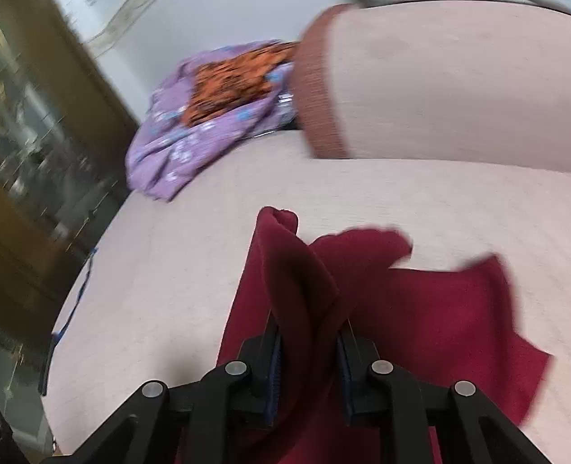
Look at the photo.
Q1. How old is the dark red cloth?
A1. I can't tell its age from the photo.

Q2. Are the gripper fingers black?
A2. Yes, they're black.

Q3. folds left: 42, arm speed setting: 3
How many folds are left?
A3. 42 folds

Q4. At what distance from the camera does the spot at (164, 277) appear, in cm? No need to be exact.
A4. 41

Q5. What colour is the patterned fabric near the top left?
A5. It's mostly purple, with an orange-brown patch on top.

